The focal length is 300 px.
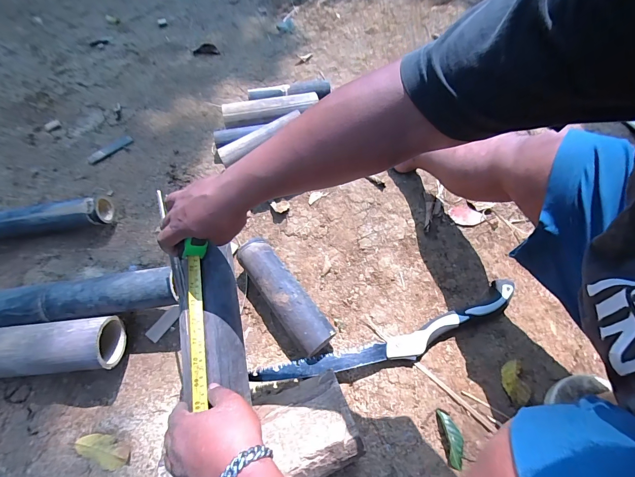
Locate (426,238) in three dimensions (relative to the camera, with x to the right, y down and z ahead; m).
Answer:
(0.274, 0.001, 0.761)

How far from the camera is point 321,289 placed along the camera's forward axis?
697 millimetres

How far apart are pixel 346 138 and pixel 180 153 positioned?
82.3 centimetres

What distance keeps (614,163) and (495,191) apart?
0.186 metres

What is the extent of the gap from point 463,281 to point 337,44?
3.898 feet

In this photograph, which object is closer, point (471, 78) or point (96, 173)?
point (471, 78)

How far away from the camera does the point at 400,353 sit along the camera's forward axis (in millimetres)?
584

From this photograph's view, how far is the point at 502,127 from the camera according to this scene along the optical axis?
0.836 feet

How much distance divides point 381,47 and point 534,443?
59.43 inches

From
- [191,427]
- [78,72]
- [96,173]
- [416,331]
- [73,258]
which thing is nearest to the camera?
[191,427]

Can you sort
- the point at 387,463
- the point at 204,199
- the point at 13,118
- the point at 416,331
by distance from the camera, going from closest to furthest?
the point at 204,199 < the point at 387,463 < the point at 416,331 < the point at 13,118

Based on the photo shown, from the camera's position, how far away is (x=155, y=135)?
999mm

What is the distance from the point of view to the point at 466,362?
60.1cm

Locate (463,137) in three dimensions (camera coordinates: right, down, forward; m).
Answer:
(0.134, -0.092, 0.278)

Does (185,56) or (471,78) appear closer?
(471,78)

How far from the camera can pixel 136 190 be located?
869 mm

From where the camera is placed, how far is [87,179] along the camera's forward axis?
0.899m

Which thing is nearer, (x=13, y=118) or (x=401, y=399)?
(x=401, y=399)

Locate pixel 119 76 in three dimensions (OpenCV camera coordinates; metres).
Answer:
(-0.796, -0.653, 1.219)

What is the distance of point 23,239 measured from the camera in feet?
2.405

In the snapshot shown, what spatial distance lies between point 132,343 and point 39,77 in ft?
4.332

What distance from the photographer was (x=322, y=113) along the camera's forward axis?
0.294 meters

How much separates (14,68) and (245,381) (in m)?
1.796
